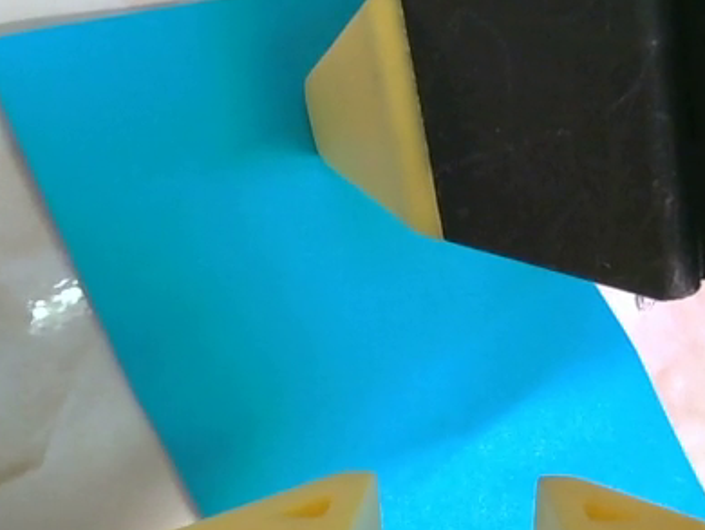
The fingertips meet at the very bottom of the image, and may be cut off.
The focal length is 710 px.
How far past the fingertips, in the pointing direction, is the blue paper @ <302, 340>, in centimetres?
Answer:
3.5 cm
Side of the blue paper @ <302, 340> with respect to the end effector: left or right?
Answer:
left
